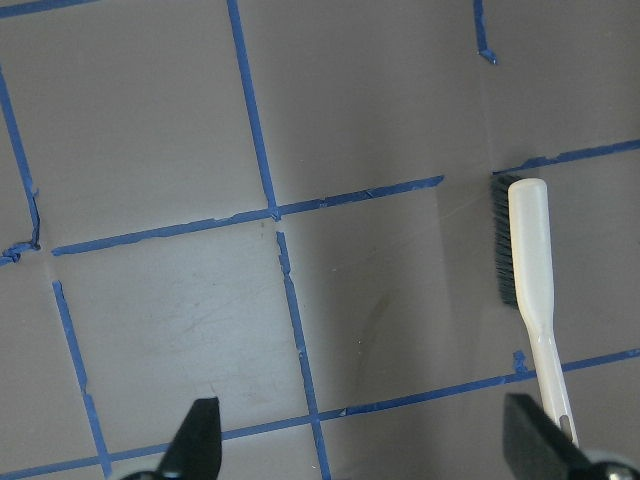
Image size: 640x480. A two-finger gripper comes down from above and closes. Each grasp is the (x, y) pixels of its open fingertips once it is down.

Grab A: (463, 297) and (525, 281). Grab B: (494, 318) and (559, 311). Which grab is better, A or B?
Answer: B

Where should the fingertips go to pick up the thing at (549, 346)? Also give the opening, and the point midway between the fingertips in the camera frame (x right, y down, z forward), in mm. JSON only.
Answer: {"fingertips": [[496, 313], [556, 290]], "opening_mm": 69, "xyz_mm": [216, 64, 492]}

